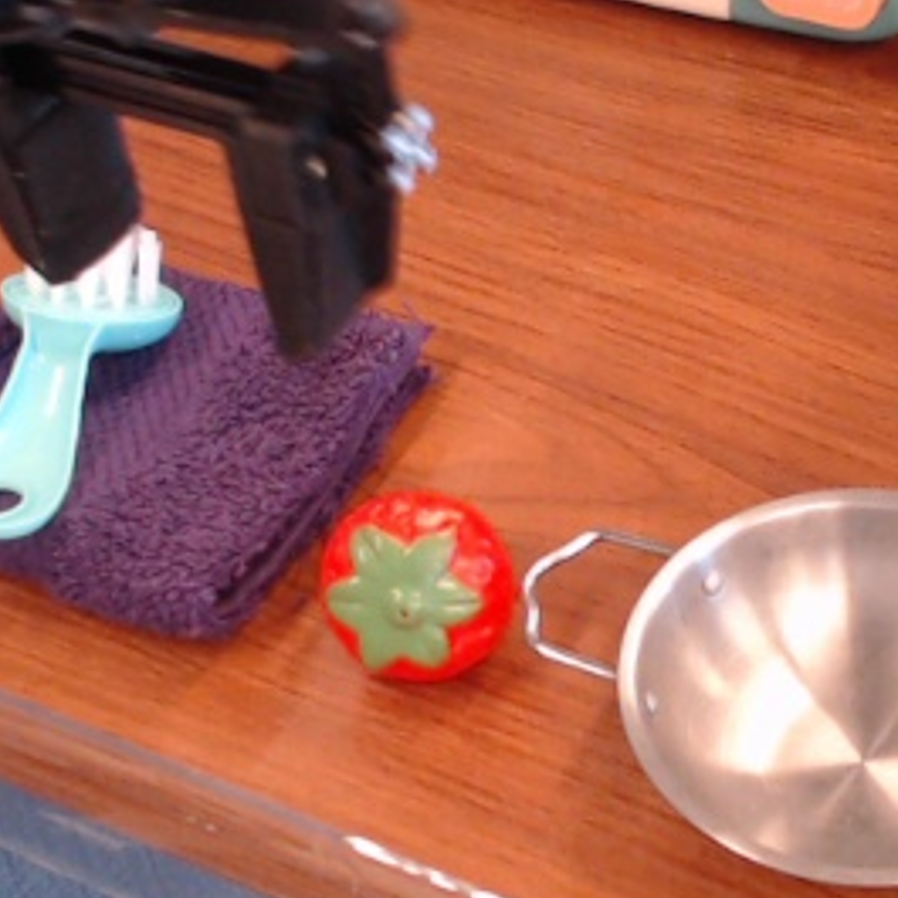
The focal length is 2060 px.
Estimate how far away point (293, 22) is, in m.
0.31
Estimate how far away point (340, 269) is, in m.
0.36
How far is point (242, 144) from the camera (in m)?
0.32
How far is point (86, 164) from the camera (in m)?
0.37
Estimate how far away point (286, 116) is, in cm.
32.0
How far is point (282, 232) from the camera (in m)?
0.33
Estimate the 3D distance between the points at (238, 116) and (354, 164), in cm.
2.2
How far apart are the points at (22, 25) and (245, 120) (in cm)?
5.3
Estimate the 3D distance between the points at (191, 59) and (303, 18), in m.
0.04
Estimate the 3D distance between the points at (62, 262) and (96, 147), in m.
0.02
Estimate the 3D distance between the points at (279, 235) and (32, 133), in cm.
5.8
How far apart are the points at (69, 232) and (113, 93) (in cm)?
4.0
